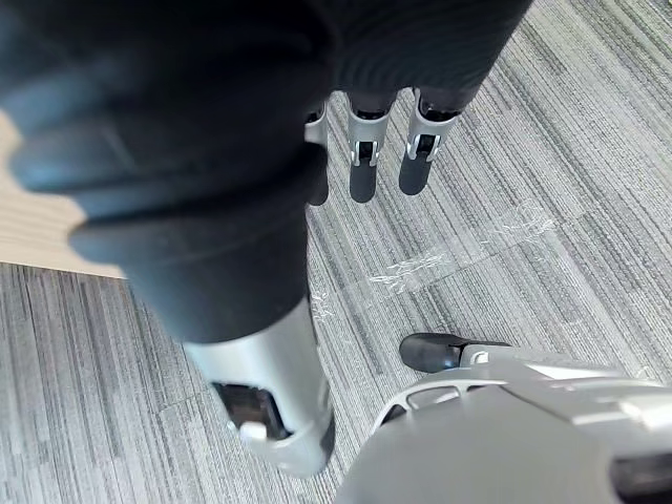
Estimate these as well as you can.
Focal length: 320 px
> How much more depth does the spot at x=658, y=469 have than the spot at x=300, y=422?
about 24 mm
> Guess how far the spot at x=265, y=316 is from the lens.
about 63 mm
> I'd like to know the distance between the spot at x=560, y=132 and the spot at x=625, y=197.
about 145 mm
